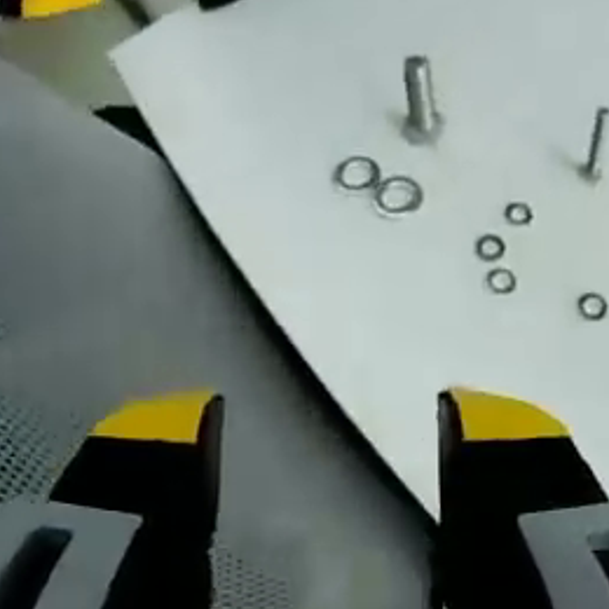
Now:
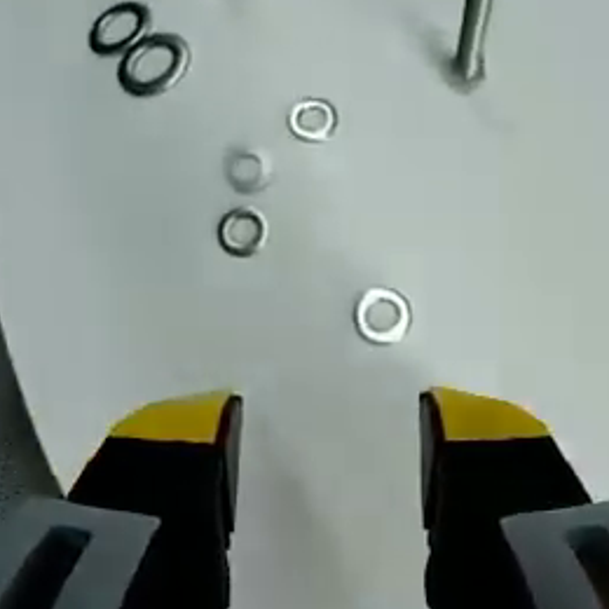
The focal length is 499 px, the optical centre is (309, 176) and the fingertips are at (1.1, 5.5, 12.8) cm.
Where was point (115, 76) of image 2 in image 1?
[367, 206]
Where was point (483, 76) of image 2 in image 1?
[601, 172]
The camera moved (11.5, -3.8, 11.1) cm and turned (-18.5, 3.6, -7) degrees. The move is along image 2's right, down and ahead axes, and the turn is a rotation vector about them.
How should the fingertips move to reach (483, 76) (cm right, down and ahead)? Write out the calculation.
In image 1: (601, 172)
Lens distortion: too large to triangulate
Estimated depth ≈ 19.0 cm
Right of the camera ≈ 7.0 cm
Down from the camera ≈ -4.1 cm
Offset = (right, down, depth) − fingertips = (7.0, -4.1, 19.0) − (1.1, 5.5, 12.8) = (5.9, -9.6, 6.2) cm
Between the fingers? no
